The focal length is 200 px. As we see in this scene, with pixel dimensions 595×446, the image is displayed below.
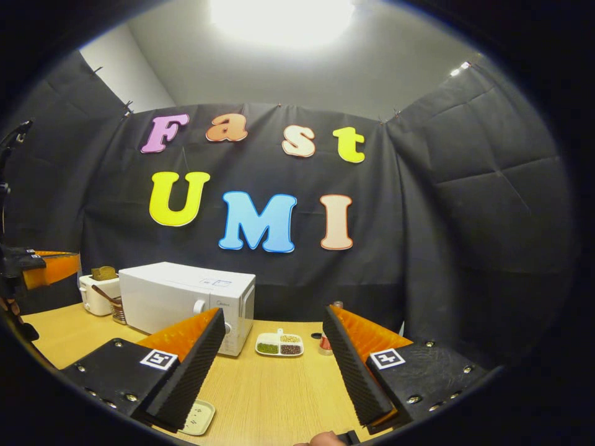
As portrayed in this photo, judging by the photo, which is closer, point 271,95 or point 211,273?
point 211,273

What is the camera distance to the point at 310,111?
1.081 m

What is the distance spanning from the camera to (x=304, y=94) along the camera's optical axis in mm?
1959

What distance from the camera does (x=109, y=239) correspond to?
68.8cm

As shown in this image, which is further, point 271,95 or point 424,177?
point 271,95

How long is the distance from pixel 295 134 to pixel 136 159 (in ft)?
3.110

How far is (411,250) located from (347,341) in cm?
85.7

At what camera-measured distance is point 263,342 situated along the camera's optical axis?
529 millimetres

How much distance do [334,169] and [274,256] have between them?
1.920 feet

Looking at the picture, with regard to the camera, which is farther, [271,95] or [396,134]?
[271,95]

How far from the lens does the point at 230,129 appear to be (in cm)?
96.2

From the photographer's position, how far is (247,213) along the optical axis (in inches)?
35.03

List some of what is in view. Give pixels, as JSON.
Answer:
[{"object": "shared table", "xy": [273, 384]}]

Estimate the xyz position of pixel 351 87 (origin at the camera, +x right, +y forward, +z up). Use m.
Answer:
(0.686, 1.742, 1.786)

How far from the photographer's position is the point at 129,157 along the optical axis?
31.54 inches

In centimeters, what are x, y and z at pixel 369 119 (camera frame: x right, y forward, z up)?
(51.0, 111.4, 79.0)

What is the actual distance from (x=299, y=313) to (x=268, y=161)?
2.779ft

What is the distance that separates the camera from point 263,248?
0.873 m
